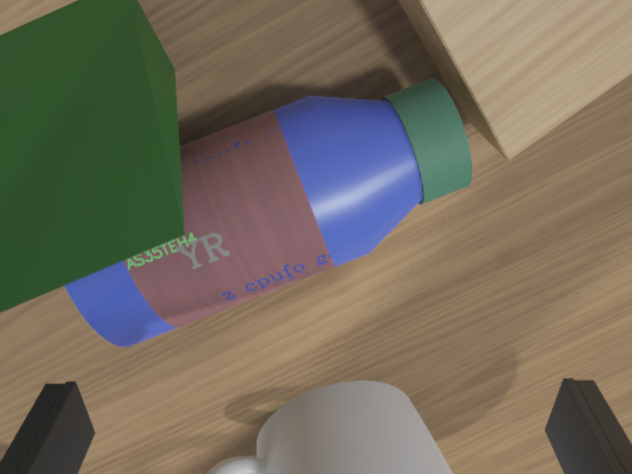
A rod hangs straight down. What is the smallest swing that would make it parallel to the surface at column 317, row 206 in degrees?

68

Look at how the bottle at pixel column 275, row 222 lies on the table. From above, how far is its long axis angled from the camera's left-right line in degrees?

17

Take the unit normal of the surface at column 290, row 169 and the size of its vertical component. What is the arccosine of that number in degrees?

50

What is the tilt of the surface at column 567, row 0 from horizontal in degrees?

0

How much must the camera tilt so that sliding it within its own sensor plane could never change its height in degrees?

39

